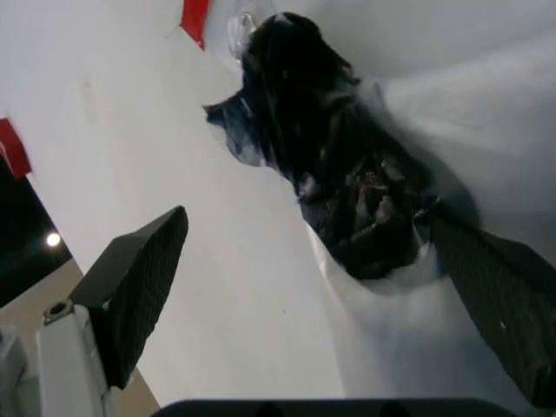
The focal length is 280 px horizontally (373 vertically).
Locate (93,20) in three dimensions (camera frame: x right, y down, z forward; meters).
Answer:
(-0.185, -0.145, 0.280)

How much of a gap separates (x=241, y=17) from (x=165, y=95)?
0.111 metres

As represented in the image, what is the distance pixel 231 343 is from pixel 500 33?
0.992ft

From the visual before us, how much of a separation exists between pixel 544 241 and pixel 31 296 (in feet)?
8.136

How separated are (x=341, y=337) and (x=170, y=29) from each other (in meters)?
0.208

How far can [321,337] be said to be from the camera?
20.8 centimetres

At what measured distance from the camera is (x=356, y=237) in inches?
4.44

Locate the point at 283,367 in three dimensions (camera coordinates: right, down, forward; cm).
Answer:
(0.7, 10.8, 25.9)

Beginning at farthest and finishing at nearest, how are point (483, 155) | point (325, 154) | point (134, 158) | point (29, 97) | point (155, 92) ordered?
point (29, 97)
point (134, 158)
point (155, 92)
point (325, 154)
point (483, 155)

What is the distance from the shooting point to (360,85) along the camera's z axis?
4.57 inches

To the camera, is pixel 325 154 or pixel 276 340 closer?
pixel 325 154

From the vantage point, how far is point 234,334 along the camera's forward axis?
0.305 m

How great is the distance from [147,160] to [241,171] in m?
0.148

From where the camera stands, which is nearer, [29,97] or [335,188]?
[335,188]

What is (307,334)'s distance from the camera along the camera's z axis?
0.218m

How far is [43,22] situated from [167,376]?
0.489 metres

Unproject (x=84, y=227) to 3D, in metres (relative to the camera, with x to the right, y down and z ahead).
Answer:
(-0.403, 0.025, 0.585)

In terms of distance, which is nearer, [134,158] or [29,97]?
[134,158]

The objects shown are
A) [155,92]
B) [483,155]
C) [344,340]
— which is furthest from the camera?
[155,92]

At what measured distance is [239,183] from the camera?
0.214 metres

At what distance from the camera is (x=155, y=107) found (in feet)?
0.845

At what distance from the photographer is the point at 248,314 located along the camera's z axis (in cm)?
27.1

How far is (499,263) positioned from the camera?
0.077 metres
